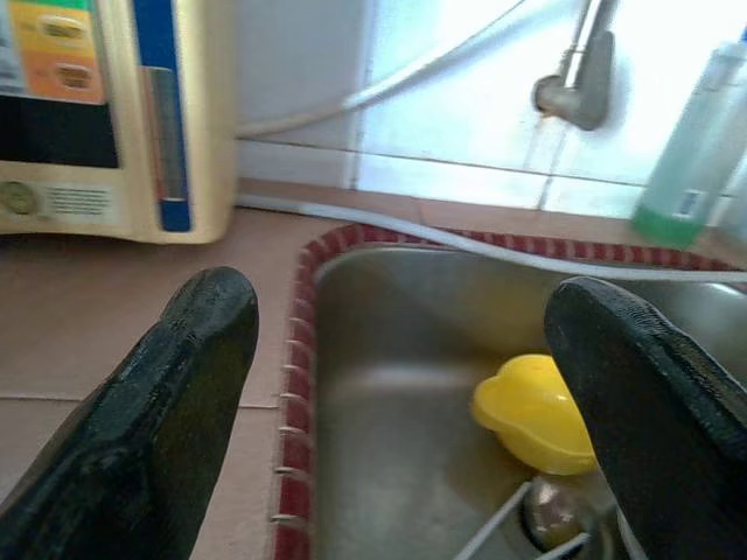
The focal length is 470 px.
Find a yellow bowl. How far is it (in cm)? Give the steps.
Pixel: (525, 403)
Opposite edges: (502, 366), (556, 472)
Size in the image = √((556 - 502)² + (472 - 366)²) = 119 px
True size ≈ 9.5 cm
Distance from the camera = focal length · true size / size in the image = 470 · 9.5 / 119 = 37.5 cm
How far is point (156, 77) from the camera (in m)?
0.226
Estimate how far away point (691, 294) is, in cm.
41.9
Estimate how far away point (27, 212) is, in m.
0.250
